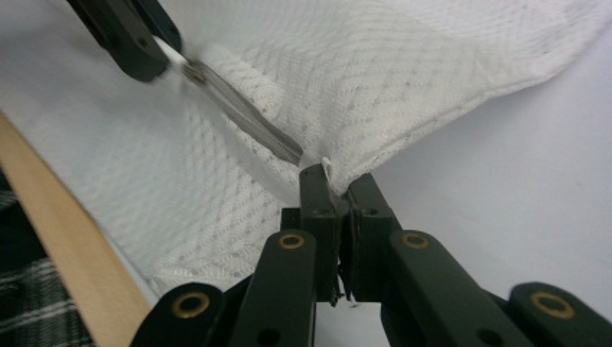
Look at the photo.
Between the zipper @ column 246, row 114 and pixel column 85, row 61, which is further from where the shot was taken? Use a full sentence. Depth comparison of pixel column 85, row 61 and the zipper @ column 246, row 114: the farther is pixel column 85, row 61.
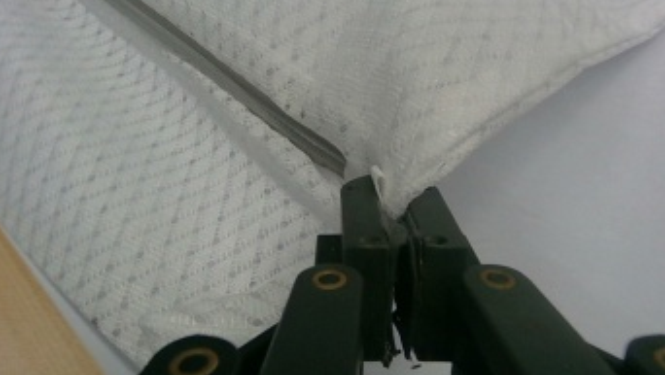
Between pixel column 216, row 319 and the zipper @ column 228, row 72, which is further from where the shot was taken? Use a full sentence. Depth comparison of the zipper @ column 228, row 72 and pixel column 216, row 319: the farther is the zipper @ column 228, row 72.
